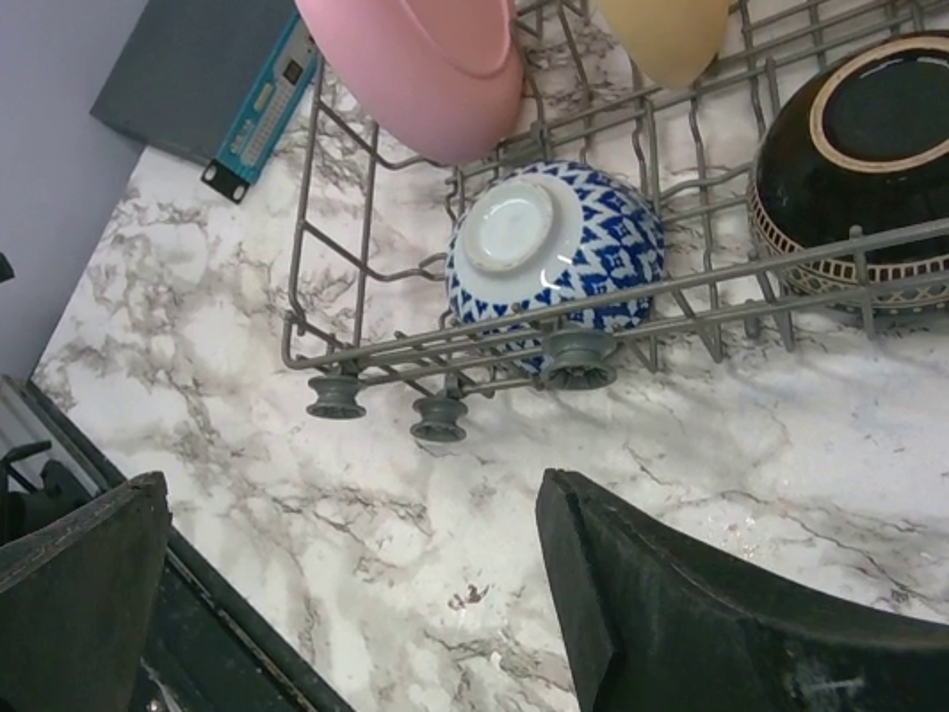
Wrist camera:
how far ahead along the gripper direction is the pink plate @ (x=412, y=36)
The forward offset of the pink plate @ (x=412, y=36) from the gripper's fingertips along the tool axis is 10.5 inches.

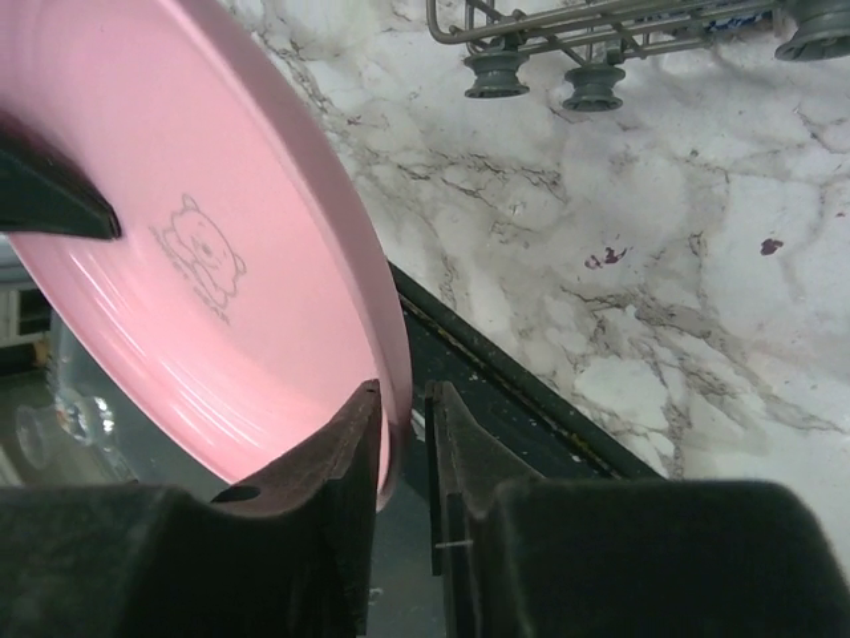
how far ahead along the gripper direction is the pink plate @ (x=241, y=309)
The forward offset of the pink plate @ (x=241, y=309) from the gripper's fingertips along the tool axis is 1.3 inches.

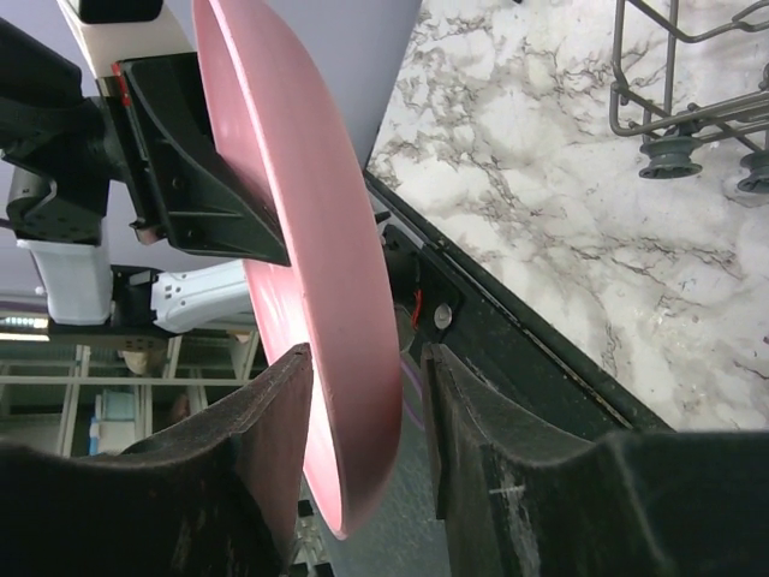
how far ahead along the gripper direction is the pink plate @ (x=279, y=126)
The forward offset of the pink plate @ (x=279, y=126) from the gripper's fingertips along the tool axis is 0.3 inches.

